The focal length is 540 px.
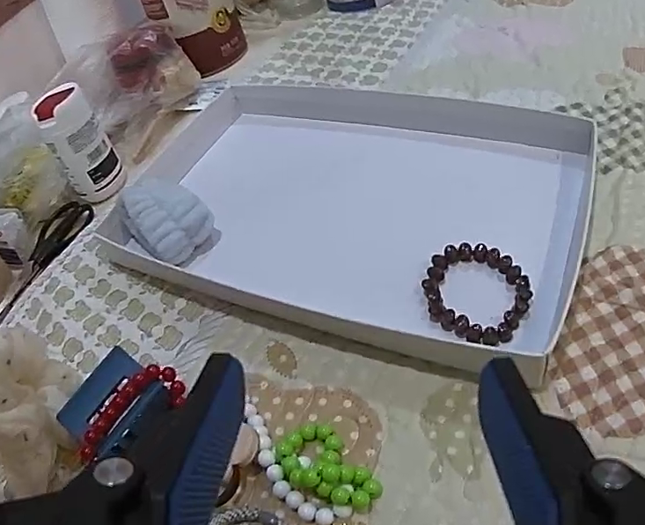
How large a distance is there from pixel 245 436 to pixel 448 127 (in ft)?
0.935

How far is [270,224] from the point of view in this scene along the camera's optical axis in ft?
1.309

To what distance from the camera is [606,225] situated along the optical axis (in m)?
0.326

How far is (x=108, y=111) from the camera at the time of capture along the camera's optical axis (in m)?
0.515

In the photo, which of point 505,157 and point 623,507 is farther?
point 505,157

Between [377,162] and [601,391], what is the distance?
0.244m

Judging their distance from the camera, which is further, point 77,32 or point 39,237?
point 77,32

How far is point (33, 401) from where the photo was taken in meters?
0.282

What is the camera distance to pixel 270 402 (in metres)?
0.303

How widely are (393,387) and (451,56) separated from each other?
36.1 centimetres

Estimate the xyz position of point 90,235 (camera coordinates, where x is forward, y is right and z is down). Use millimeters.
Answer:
(443, -205, -21)

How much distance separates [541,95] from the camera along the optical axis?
17.09 inches

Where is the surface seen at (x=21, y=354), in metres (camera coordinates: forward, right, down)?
(0.291, -0.185, 0.058)

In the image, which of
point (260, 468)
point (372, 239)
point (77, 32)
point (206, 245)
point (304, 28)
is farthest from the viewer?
point (304, 28)

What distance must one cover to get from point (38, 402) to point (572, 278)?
0.319m

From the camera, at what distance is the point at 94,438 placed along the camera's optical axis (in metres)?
0.274

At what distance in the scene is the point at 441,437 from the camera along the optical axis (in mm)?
265

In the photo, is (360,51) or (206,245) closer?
(206,245)

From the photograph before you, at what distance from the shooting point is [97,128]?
455 mm

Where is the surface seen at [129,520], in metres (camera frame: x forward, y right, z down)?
(0.072, -0.030, 0.040)

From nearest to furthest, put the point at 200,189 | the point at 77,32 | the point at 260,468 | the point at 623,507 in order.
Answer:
the point at 623,507, the point at 260,468, the point at 200,189, the point at 77,32

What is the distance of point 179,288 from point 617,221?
0.311 meters

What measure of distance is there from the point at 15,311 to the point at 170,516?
1.326ft
